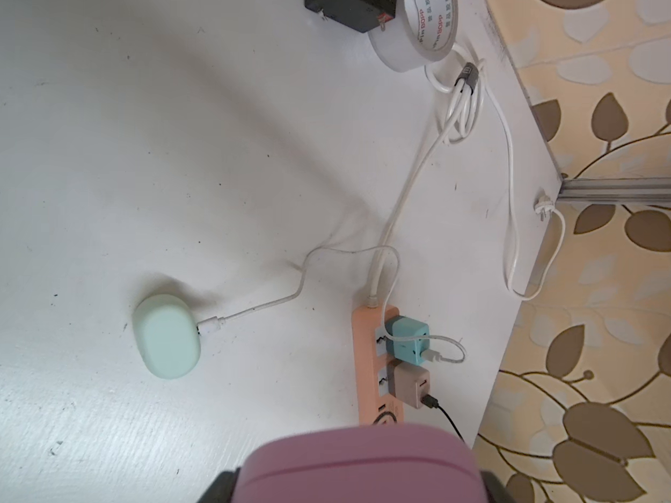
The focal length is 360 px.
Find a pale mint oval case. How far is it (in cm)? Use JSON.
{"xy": [167, 335], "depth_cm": 26.0}
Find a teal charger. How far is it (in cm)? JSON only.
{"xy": [403, 326], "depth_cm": 38.9}
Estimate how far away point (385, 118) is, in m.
0.399
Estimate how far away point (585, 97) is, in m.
0.595
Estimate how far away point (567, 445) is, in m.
0.655
